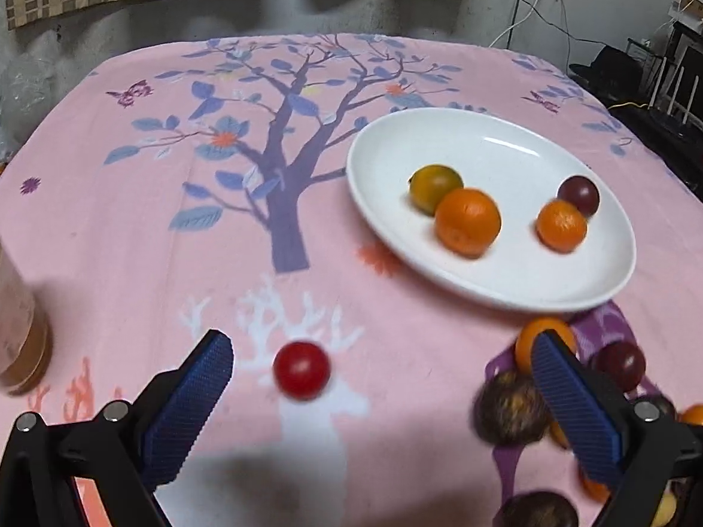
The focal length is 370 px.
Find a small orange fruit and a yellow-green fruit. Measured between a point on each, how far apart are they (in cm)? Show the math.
Small orange fruit: at (467, 215), depth ≈ 23.2 cm
Yellow-green fruit: at (431, 182), depth ≈ 26.6 cm
Offset across the image ≈ 3.2 cm
Depth offset = 26.6 − 23.2 = 3.4 cm
Straight-line distance = √(offset across the image² + depth offset²) = √(3.2² + 3.4²) = 4.7 cm
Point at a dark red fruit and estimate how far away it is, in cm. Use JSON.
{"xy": [301, 366], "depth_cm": 16.8}
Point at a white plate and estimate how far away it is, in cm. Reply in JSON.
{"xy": [500, 158], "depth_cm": 36.1}
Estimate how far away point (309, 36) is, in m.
0.575
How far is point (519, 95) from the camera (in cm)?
53.2
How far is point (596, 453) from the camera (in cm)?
6.2
